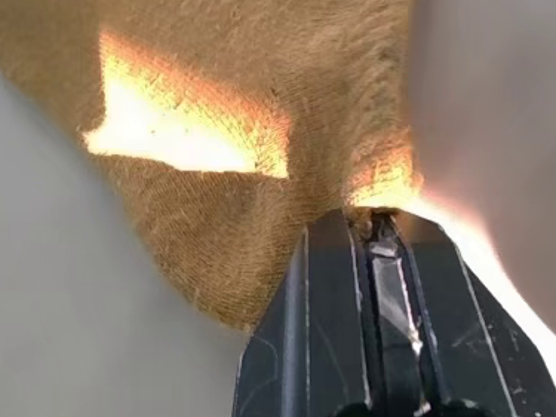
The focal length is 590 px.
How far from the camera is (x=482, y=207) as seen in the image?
0.10 metres

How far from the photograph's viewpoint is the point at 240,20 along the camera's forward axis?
0.12 m

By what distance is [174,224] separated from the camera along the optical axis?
0.376 feet

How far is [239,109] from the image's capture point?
0.11 meters

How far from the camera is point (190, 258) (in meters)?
0.11

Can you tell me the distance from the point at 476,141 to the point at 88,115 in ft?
0.28

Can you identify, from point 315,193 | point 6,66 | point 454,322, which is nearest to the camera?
point 454,322

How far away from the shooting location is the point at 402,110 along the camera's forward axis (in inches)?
3.66

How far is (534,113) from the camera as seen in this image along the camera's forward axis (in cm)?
10.4

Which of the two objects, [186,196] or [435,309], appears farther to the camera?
[186,196]

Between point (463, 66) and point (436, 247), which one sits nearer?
point (436, 247)

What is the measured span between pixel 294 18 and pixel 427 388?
7.4 cm

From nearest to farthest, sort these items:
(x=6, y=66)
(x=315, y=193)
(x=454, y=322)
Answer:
(x=454, y=322)
(x=315, y=193)
(x=6, y=66)

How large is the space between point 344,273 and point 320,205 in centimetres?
2.7

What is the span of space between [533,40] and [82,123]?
0.319ft

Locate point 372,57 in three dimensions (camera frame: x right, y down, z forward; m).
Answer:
(0.016, -0.025, 0.096)

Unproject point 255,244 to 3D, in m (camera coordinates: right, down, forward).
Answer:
(-0.004, 0.006, 0.105)

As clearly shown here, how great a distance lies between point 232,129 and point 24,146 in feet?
0.25

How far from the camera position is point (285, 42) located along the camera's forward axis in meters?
0.11

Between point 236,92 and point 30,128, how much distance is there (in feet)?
0.25

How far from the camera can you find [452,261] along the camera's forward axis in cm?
7.2

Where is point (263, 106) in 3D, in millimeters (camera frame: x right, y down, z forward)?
(-3, -19, 108)

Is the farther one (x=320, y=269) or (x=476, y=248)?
(x=476, y=248)
